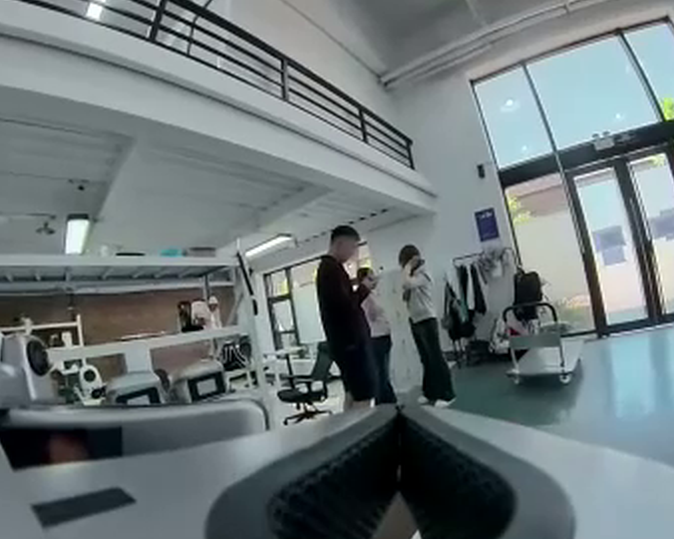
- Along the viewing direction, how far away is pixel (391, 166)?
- Its depth is about 340.7 cm.
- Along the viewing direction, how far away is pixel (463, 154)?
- Its depth is about 405.4 cm.
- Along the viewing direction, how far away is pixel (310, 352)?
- Its depth is about 617.7 cm.
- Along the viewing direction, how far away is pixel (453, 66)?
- Its depth is about 411.1 cm.
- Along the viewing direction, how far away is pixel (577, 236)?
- Its depth is about 321.4 cm.
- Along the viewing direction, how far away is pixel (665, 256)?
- Its depth is about 244.5 cm.
